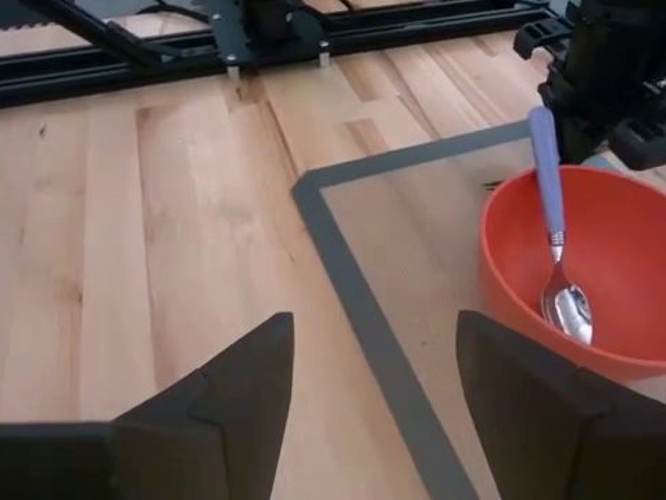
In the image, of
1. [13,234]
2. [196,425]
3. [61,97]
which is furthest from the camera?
[61,97]

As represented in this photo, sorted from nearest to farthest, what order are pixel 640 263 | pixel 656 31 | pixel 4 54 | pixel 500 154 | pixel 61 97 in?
pixel 656 31
pixel 640 263
pixel 500 154
pixel 61 97
pixel 4 54

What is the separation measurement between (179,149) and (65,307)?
184mm

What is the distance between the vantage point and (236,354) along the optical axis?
80 millimetres

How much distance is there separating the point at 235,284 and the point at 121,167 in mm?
180

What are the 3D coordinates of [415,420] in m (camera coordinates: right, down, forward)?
(0.050, 0.103, 0.271)

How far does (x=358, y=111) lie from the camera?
475 millimetres

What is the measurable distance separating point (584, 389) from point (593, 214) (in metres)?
0.287

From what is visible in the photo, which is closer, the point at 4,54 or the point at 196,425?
the point at 196,425

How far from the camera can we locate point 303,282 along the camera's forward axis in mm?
336

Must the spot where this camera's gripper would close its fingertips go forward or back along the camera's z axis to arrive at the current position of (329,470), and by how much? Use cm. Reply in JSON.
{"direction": "forward", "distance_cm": 14.4}

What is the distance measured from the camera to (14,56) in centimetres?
50.8

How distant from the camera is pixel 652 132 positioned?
29.1 cm

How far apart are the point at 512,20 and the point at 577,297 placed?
0.450 metres

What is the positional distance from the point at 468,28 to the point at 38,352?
58.6cm

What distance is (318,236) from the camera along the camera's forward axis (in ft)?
1.193

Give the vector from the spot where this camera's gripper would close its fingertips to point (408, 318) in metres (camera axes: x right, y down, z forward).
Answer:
(0.041, 0.029, 0.207)

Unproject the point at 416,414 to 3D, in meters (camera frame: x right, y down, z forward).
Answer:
(0.051, 0.100, 0.273)

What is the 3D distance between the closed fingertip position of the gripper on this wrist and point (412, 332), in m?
0.208

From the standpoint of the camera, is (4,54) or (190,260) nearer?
(190,260)

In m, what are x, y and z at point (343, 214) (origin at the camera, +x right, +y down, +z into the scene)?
(0.009, -0.030, 0.380)

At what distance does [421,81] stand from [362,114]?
0.316 ft

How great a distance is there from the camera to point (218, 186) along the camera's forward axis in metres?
0.401

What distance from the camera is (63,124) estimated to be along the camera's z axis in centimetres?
46.0

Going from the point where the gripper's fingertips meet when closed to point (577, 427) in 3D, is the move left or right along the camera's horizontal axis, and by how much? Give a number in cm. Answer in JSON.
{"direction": "right", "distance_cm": 2.2}

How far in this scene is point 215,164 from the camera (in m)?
0.420

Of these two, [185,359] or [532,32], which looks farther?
[532,32]
